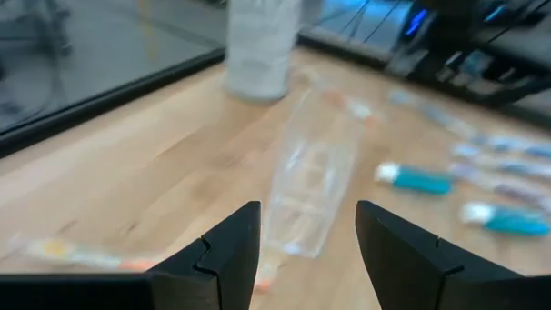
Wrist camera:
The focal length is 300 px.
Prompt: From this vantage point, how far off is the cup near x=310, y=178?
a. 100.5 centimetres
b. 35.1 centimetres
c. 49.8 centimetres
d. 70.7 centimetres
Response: b

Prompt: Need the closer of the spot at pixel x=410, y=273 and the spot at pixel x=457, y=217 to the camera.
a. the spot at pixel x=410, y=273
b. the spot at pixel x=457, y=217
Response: a

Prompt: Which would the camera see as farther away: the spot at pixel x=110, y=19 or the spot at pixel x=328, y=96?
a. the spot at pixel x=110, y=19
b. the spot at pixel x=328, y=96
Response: a

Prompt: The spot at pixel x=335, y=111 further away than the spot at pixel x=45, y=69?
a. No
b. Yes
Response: a

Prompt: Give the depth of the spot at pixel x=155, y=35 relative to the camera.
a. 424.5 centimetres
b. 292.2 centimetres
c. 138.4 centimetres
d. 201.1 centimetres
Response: b

